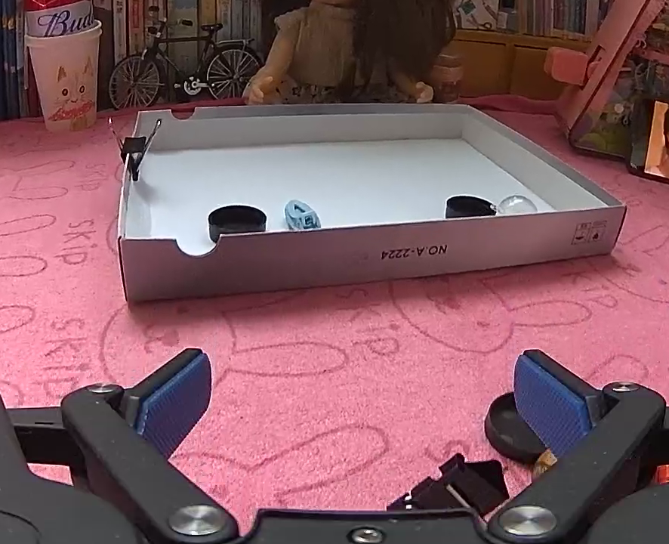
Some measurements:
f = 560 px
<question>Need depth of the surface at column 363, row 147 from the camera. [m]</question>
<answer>0.480</answer>
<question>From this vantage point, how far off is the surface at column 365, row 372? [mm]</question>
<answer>239</answer>
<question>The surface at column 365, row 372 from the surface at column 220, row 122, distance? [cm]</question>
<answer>29.4</answer>
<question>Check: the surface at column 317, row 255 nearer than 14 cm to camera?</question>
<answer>no</answer>
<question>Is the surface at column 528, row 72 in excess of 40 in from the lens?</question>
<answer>no</answer>
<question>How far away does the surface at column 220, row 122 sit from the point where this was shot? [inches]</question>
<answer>17.9</answer>
